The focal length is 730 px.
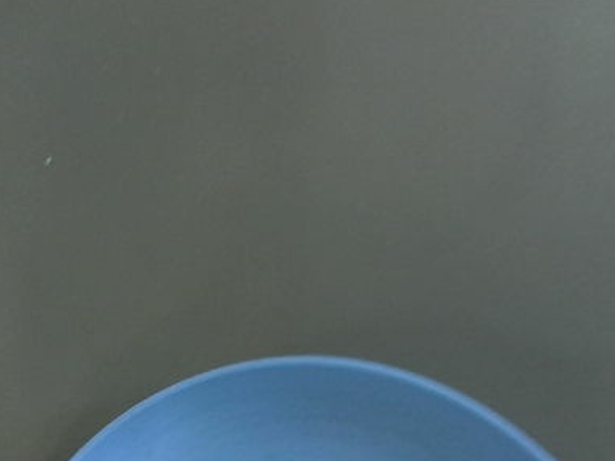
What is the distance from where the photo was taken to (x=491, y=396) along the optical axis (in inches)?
10.69

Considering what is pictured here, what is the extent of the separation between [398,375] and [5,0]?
25.1 cm

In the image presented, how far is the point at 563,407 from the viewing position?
0.266m

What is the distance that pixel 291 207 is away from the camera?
0.301m

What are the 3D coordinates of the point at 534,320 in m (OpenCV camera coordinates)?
(0.085, 0.034, 0.274)

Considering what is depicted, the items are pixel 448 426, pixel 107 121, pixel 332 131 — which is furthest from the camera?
pixel 107 121

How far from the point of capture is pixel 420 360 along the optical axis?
0.279m

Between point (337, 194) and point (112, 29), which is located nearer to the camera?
point (337, 194)

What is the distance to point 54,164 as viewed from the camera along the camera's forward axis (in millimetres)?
325

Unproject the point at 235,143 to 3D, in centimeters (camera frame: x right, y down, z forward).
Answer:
(-3.0, -3.6, 31.1)

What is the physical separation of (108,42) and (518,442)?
23.9cm

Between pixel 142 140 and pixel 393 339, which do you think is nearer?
pixel 393 339

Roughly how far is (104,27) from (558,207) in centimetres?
21.0

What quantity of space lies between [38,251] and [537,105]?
21.6 centimetres

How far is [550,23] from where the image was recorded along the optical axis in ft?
0.973

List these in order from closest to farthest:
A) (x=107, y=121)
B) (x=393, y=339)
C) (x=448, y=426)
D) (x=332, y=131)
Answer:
1. (x=448, y=426)
2. (x=393, y=339)
3. (x=332, y=131)
4. (x=107, y=121)

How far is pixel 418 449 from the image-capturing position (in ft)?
0.846

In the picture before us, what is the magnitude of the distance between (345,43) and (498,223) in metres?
0.098

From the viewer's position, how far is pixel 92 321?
307mm

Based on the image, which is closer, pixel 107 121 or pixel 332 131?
pixel 332 131

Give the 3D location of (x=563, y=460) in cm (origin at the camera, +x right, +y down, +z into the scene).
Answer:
(9.3, 8.3, 26.2)

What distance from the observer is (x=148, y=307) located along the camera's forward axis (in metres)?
0.303

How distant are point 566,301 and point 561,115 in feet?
0.237
